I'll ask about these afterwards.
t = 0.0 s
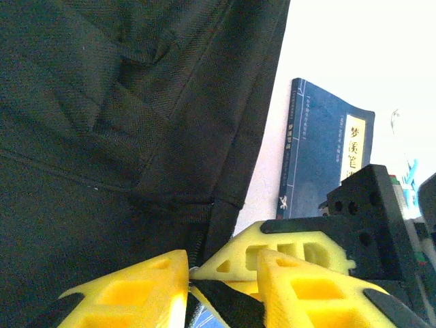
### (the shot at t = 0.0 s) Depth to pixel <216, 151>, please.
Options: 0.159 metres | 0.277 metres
0.159 metres

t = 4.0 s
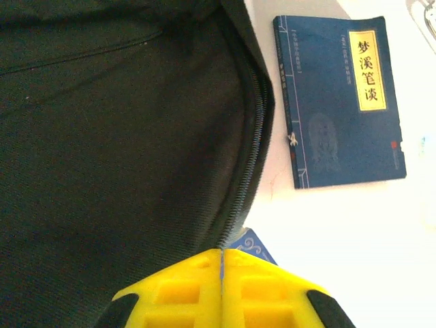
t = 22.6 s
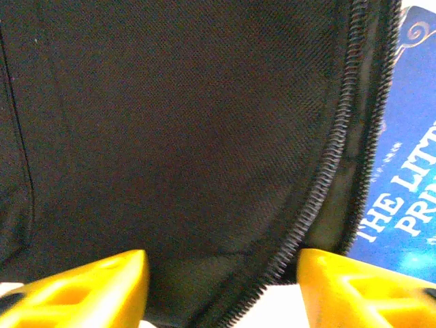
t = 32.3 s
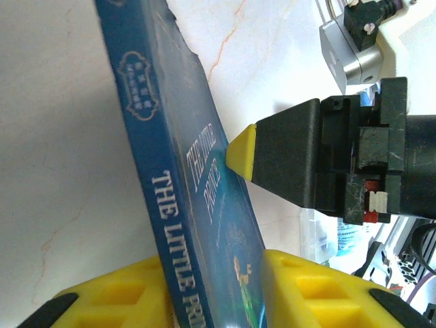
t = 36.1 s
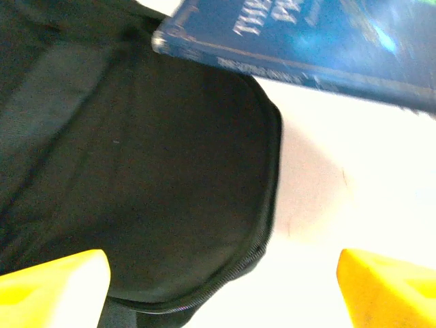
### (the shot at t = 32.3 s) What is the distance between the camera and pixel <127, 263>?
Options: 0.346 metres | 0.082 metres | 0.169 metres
0.169 metres

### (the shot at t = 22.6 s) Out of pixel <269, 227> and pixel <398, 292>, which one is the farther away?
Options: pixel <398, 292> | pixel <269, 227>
pixel <269, 227>

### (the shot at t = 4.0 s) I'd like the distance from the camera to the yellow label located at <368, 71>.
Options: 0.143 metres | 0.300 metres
0.300 metres

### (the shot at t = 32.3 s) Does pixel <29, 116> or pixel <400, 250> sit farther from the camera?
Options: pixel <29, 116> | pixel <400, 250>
pixel <400, 250>

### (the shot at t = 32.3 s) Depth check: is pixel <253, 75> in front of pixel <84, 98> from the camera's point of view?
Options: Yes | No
No

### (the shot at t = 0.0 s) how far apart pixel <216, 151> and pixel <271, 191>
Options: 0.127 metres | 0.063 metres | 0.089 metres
0.127 metres

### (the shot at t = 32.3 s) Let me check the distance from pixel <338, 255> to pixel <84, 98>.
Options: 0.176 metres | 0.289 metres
0.289 metres

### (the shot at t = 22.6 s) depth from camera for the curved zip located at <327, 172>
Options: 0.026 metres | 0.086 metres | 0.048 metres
0.086 metres

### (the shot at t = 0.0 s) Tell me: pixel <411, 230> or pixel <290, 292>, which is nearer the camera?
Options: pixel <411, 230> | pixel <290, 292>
pixel <290, 292>

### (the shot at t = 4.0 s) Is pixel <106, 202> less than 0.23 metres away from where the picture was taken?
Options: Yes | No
Yes

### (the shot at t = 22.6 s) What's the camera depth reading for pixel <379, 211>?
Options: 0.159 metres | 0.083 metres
0.159 metres

